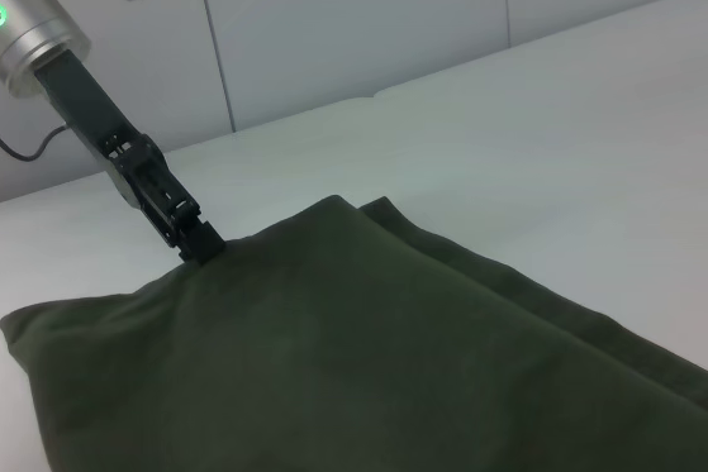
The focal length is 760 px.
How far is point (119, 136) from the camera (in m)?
0.458
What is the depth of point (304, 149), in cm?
72.7
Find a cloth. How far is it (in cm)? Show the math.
Pixel: (348, 354)
Endpoints: (9, 346), (655, 346)
Apparent size = 655 - 9 = 646 px
Physical size ≈ 35.2 cm
Distance = focal length × physical size / apparent size = 760 × 35.2 / 646 = 41.4 cm
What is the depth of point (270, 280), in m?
0.458
